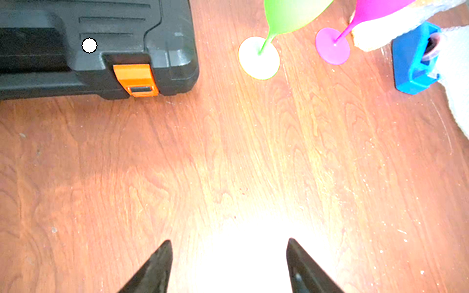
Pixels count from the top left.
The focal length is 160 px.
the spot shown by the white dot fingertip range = 0.208 metres
